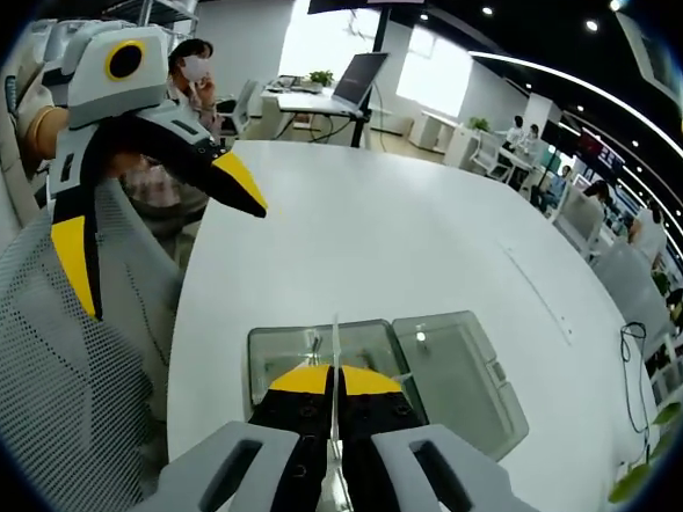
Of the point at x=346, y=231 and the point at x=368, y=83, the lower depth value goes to the point at x=346, y=231.
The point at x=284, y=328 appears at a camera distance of 17.7 centimeters.
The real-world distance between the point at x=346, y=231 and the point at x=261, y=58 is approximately 469.6 centimeters.
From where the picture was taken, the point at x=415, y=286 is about 30.6 centimeters away.
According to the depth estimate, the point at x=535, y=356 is 24.6 centimeters from the camera.
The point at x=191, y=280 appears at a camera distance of 23.9 centimeters.
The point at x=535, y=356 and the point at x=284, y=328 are 33.8 centimeters apart.
